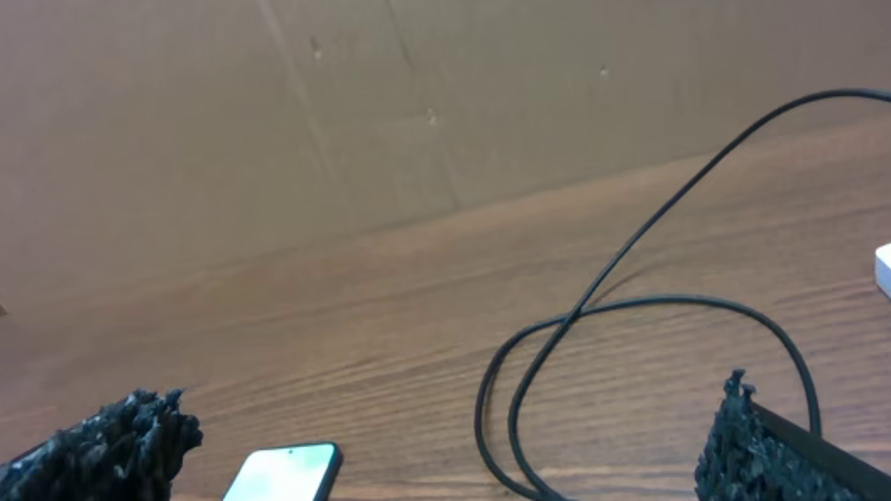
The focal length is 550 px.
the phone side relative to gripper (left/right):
left
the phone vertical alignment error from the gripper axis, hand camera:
9 in down
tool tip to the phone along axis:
7 in
